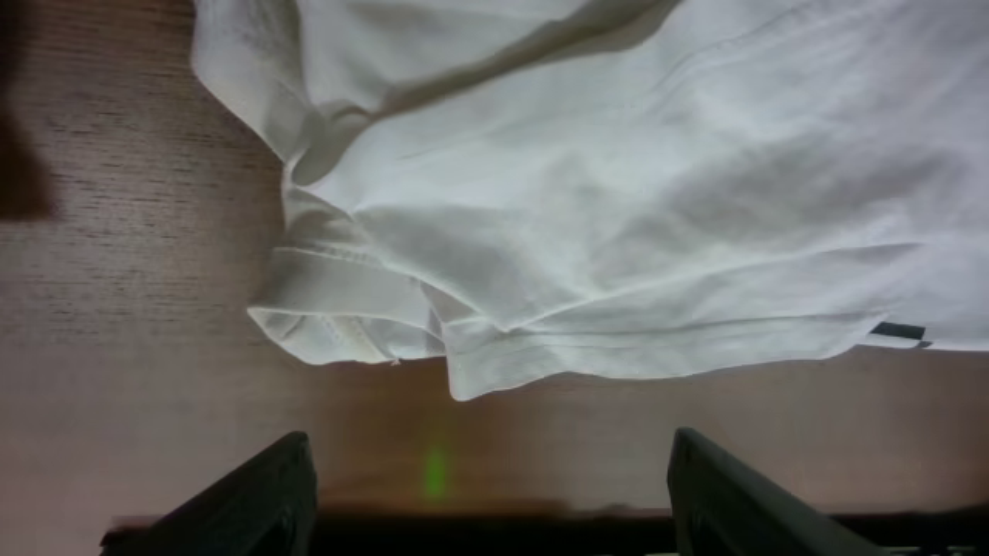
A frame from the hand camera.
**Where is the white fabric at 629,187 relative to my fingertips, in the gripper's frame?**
It's 4.2 cm right, 2.9 cm up and 8.4 cm forward in the gripper's frame.

